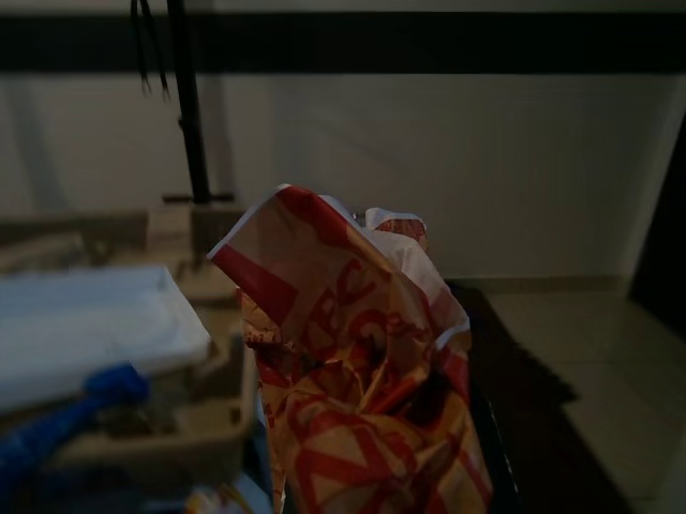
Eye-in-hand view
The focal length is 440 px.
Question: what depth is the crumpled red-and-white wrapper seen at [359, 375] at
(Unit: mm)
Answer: 77 mm

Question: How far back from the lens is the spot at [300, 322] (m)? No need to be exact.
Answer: 0.08 m

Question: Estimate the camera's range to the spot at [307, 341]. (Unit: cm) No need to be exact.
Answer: 9 cm

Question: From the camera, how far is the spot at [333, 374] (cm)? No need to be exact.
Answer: 8 cm

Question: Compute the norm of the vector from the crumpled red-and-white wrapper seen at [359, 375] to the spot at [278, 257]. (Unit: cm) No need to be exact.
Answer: 3 cm

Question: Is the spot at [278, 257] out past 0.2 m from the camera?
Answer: no

